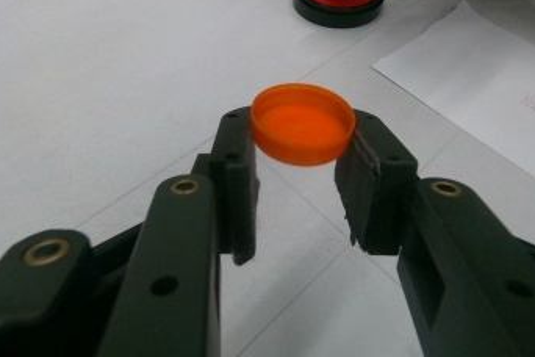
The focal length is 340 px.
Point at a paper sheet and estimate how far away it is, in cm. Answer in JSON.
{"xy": [513, 94], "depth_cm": 21.0}
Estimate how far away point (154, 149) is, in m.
0.18
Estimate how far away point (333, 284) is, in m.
0.15
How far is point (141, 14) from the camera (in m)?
0.25
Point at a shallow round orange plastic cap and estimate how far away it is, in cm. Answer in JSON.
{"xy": [302, 118], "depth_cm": 10.8}
